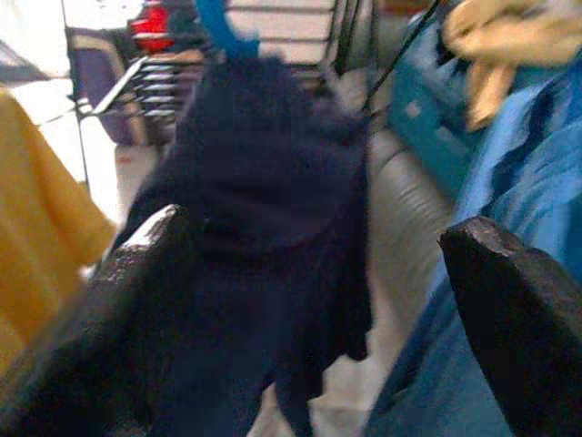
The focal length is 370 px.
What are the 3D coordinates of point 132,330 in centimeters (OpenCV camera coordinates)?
(-2.6, 1.9, 6.1)

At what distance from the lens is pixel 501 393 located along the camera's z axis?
76 mm

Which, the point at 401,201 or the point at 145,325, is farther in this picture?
the point at 401,201

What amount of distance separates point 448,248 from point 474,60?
553 millimetres

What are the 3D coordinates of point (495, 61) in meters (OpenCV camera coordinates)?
(0.279, -0.208, 0.499)

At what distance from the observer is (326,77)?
972mm

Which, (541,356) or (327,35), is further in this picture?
(327,35)

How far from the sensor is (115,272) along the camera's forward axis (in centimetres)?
6.7

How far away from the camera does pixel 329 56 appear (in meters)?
0.980

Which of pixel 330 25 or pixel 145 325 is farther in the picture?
pixel 330 25

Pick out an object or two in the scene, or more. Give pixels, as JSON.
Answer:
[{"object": "navy garment", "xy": [263, 173]}, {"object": "blue hanger", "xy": [221, 31]}]

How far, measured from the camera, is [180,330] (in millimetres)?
85

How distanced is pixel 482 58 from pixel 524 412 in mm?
567

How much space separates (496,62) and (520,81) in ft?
0.135

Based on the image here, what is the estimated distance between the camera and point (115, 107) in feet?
2.413

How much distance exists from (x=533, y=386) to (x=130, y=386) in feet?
0.232

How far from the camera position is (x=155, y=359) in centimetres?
7.1

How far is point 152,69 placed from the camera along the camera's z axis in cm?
94.2
